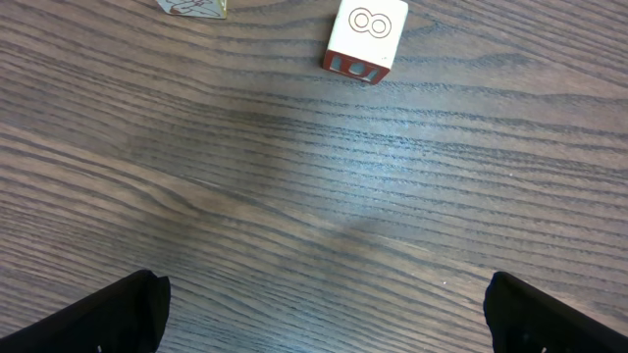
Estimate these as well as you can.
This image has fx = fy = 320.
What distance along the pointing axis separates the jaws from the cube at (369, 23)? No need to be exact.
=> 0.08 m along the approach axis.
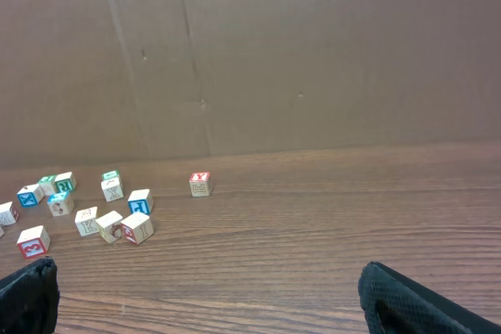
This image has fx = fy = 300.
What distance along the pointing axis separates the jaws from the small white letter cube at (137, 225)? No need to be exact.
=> 0.27 m along the approach axis.
